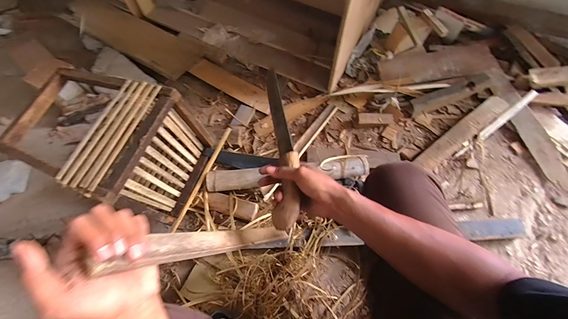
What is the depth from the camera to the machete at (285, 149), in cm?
48.3
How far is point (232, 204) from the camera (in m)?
0.797
